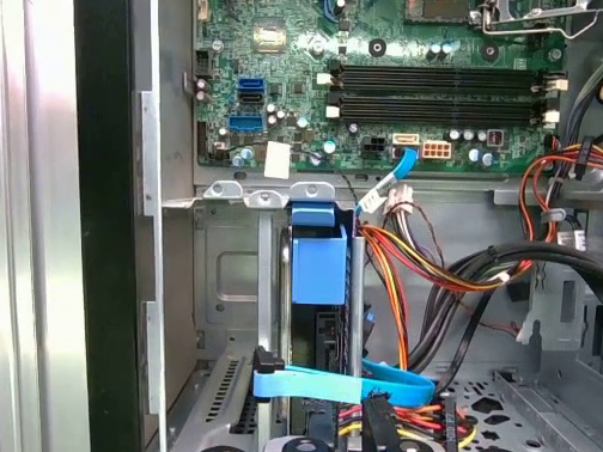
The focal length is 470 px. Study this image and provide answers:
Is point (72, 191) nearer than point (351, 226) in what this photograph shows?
No

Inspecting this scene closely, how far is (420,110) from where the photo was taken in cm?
32.4

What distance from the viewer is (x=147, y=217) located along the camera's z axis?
0.18 meters

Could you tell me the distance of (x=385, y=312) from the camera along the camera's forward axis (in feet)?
1.14

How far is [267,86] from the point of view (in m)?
0.33

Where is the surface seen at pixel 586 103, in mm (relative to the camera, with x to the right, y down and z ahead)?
(192, -82, 315)

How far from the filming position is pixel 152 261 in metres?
0.18

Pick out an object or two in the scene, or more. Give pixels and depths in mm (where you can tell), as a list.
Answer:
- flat blue cable (336, 386)
- disk (318, 310): 196 mm

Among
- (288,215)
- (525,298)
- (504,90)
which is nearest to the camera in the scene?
(288,215)

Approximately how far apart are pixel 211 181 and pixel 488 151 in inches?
7.72

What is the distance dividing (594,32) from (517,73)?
0.194 feet

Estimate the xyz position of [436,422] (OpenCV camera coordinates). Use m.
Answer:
(0.056, 0.082, 0.192)

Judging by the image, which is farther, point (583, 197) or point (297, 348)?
point (583, 197)

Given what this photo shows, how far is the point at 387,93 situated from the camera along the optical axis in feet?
1.06

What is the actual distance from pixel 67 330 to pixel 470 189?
0.32 m

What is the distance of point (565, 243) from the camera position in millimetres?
303

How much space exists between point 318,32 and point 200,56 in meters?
0.08

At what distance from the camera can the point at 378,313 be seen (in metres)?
0.35
